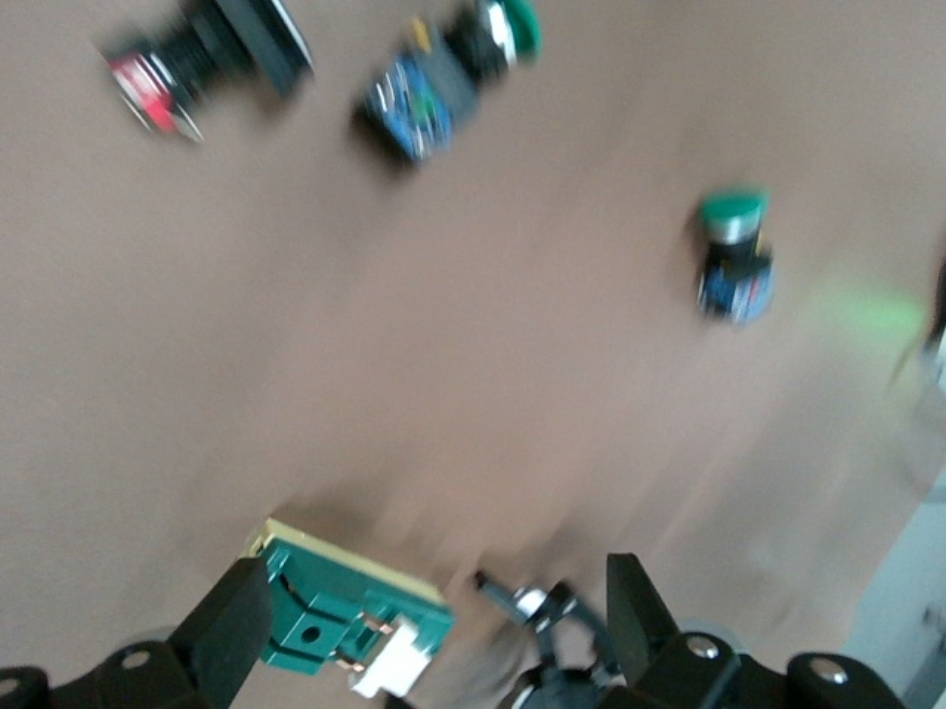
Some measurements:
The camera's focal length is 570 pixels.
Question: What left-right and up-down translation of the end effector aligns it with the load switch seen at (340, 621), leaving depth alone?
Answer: 2.1 inches to the left and 3.0 inches down to line up with the load switch seen at (340, 621).

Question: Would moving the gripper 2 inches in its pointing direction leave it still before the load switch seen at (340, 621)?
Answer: yes

